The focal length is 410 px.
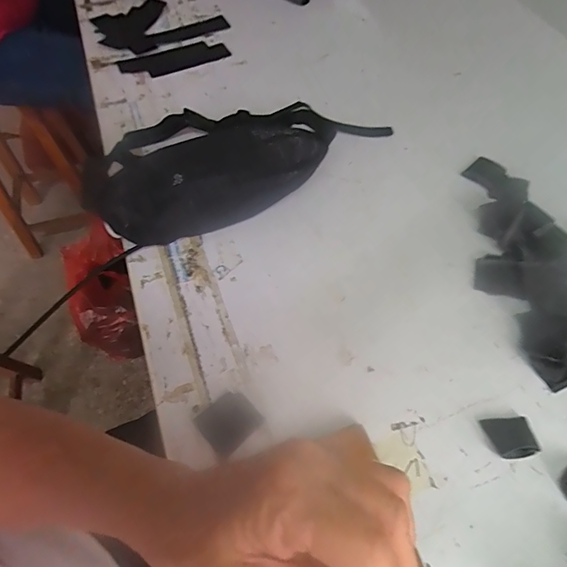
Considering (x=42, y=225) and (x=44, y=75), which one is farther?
(x=42, y=225)

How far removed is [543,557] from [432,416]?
0.459 feet

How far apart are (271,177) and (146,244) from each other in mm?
176

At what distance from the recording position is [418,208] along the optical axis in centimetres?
55.5

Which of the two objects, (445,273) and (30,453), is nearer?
(30,453)

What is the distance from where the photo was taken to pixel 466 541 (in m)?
0.36

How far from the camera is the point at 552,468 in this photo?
0.39 meters

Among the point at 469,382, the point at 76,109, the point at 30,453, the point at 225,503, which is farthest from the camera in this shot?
the point at 76,109

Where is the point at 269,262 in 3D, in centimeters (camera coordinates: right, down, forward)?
(-1.8, -2.6, 50.3)

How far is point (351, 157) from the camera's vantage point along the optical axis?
0.59 m

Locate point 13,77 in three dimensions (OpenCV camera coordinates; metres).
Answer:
(-0.598, -0.457, 0.903)

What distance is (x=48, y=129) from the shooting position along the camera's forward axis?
135.4 cm

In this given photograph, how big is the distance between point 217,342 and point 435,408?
0.777ft

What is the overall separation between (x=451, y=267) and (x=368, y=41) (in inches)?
20.96

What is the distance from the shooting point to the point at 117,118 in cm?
64.6

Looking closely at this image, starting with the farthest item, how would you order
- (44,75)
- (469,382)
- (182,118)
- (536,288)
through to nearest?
(44,75) > (182,118) > (536,288) > (469,382)

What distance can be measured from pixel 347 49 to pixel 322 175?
0.35 meters

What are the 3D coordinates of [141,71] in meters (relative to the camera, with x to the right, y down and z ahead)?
(-0.249, -0.372, 0.717)

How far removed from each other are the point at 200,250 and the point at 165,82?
0.38m

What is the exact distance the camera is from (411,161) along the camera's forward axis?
60.5cm

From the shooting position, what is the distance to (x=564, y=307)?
0.44 metres

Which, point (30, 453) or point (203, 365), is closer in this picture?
point (30, 453)

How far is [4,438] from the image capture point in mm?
245
